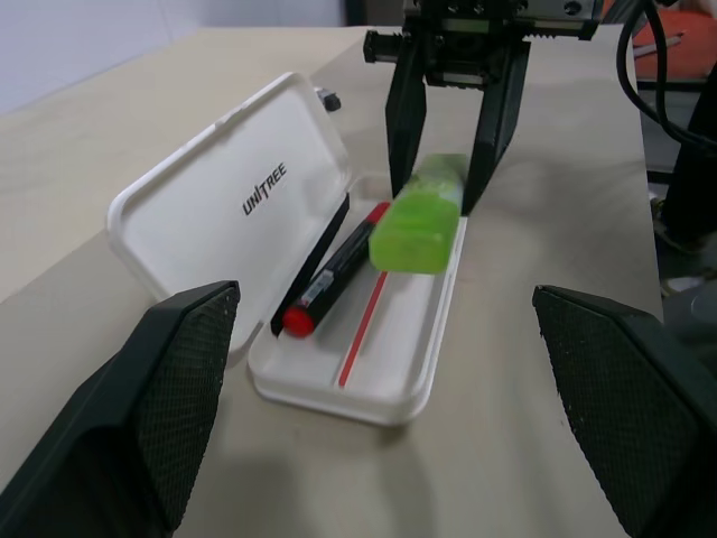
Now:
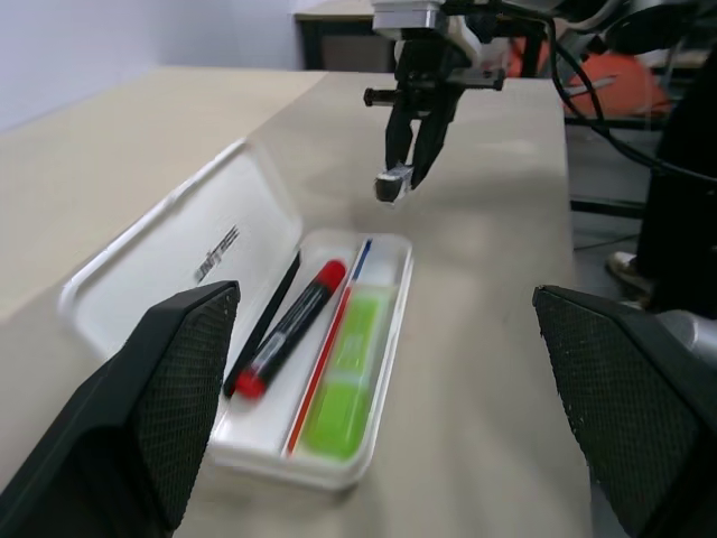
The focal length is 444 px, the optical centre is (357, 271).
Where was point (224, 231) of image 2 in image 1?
[271, 167]
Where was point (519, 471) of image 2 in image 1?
hidden
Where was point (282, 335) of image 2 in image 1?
[331, 273]
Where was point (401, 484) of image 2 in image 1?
[460, 424]
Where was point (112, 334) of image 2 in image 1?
[160, 256]
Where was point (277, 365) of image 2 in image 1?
[326, 303]
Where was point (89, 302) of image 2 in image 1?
[136, 220]
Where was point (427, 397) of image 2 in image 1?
[486, 339]
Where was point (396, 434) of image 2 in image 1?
[453, 375]
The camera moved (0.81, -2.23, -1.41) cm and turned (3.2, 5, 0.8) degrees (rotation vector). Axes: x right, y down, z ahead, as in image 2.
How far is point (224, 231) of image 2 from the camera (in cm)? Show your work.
Same point in image 1: (271, 167)
Lens distortion: small
With the camera's turn undone = (271, 167) rotated by (-3.2, -5, -0.8) degrees = (230, 192)
Shift in y = 192 - 231 = -39 px
Pixels from centre = 192 - 271 = -79 px
Depth = (focal length × move down - pixels from centre × move ahead) / shift = (444 × (-2.23) - (-79) × (-1.41)) / (-39) = (-990.12 - 111.39) / (-39) = -1101.51 / (-39) = 28.2 cm
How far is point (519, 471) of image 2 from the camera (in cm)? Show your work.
Same point in image 1: hidden, so can't triangulate
Estimated depth ≈ 19.7 cm
